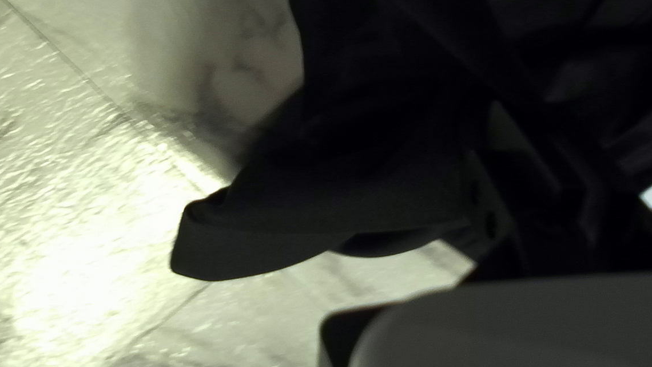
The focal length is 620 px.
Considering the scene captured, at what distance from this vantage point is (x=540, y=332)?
0.07 metres

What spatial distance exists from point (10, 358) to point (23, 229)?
100 millimetres

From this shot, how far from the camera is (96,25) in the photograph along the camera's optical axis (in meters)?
0.31

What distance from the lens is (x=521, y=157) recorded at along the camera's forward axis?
133 millimetres

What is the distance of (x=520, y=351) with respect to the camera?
0.07m

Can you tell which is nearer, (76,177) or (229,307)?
(76,177)

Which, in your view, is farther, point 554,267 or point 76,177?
point 76,177

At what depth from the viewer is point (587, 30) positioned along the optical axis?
0.41 meters

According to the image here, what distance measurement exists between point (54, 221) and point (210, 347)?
0.496 ft

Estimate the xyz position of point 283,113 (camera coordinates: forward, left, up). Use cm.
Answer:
(37.5, 2.6, 4.3)

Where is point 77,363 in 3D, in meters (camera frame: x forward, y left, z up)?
(0.415, 0.169, -0.123)

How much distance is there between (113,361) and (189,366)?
0.180 feet

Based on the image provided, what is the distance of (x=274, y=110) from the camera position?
0.37 meters

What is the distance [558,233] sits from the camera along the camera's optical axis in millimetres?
115

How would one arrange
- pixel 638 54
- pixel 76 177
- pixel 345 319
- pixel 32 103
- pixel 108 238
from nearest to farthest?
pixel 345 319
pixel 32 103
pixel 76 177
pixel 108 238
pixel 638 54

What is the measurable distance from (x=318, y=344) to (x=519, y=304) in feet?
0.11

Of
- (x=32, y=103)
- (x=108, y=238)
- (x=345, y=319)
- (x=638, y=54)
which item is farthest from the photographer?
(x=638, y=54)

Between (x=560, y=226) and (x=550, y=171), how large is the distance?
13mm

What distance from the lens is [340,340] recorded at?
0.10 meters

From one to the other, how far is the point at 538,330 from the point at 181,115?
305 mm

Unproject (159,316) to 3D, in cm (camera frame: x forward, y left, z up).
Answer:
(41.9, 11.4, -9.1)

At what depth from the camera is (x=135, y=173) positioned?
1.188 ft

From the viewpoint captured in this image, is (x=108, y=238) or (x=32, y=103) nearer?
(x=32, y=103)
